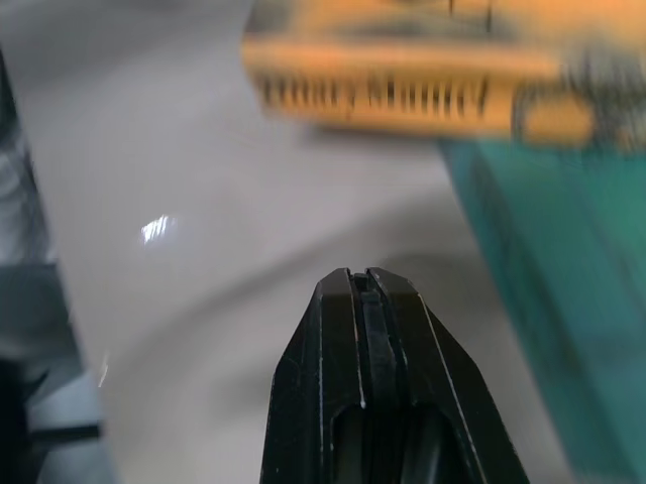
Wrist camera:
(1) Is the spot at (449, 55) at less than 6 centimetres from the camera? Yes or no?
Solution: no
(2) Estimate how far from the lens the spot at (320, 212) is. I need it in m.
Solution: 0.140 metres
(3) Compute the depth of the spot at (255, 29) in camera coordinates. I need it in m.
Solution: 0.112 metres
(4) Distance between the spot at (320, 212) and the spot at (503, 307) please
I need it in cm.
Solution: 6.6 centimetres
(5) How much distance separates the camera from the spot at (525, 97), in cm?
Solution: 9.8 centimetres
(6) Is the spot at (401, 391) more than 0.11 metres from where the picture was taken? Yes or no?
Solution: no
